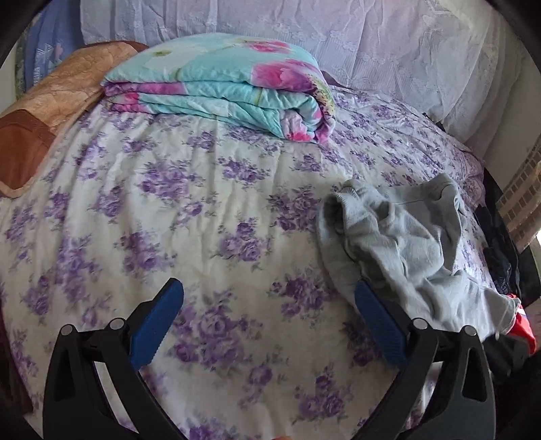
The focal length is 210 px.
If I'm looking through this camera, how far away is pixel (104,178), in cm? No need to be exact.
Approx. 18 centimeters.
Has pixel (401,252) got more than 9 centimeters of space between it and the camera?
Yes.
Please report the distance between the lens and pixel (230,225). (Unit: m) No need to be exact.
Approx. 0.20 meters.
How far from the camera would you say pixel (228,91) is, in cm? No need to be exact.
Approx. 28 centimeters.
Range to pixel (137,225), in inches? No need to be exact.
Approx. 7 inches.
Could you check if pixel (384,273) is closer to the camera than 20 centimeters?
Yes.
